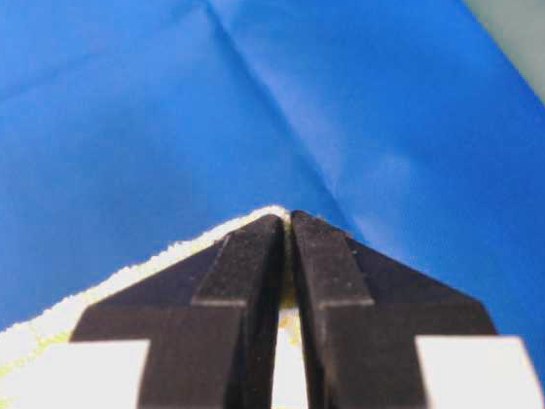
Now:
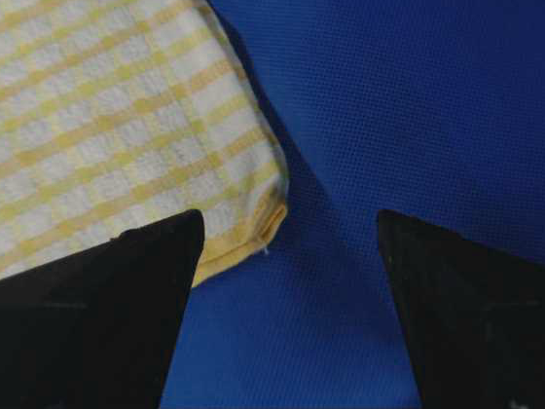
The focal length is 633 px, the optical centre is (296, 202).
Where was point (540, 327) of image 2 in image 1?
on the gripper
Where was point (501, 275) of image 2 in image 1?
on the gripper
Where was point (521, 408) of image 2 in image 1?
on the gripper
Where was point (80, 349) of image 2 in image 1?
on the gripper
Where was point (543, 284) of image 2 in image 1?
on the gripper
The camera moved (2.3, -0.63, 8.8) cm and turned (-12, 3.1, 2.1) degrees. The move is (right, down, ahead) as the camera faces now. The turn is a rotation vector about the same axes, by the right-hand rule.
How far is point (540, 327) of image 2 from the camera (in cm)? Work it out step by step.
Same point in image 1: it moves with the camera, so can't triangulate
Depth ≈ 8.2 cm
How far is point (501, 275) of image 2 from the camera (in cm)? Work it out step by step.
Same point in image 1: it moves with the camera, so can't triangulate
Depth ≈ 10.1 cm
